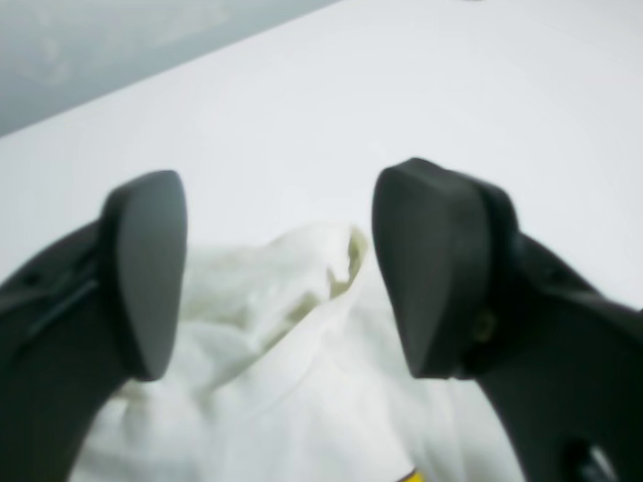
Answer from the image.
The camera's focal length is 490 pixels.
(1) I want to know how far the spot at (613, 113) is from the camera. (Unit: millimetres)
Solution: Somewhere near 502 millimetres.
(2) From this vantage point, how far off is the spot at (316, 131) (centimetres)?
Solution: About 45.7 centimetres from the camera.
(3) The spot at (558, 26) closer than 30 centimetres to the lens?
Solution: no
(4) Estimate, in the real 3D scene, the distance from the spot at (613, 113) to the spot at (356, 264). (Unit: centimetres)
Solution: That's roughly 33.6 centimetres.
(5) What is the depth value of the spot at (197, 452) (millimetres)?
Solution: The camera is 290 millimetres from the spot at (197, 452).
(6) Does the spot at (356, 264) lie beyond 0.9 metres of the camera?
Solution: no
